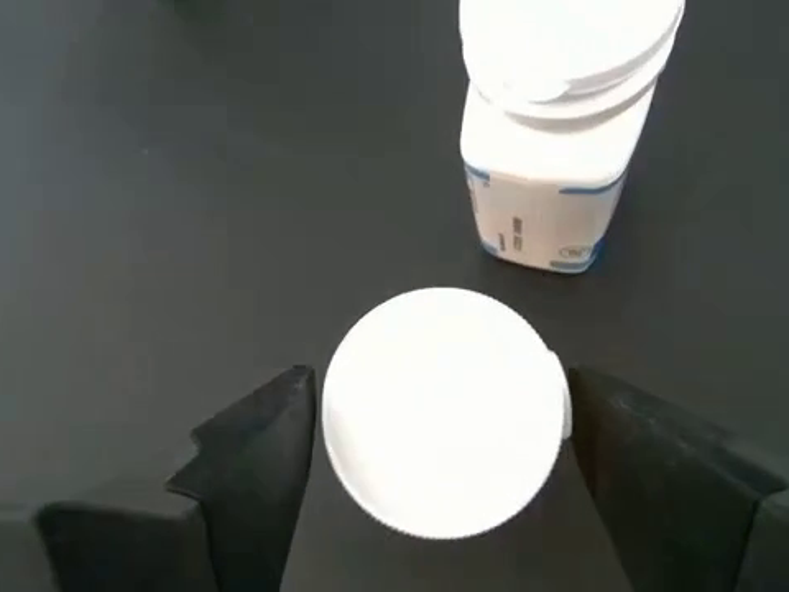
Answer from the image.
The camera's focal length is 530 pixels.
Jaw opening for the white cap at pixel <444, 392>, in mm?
Roughly 45 mm.

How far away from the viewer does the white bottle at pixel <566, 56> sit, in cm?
9.0 cm.

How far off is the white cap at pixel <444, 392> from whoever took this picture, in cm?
About 9.9 cm from the camera.

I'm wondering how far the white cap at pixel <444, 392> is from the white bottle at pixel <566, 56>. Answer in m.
Approximately 0.062 m.

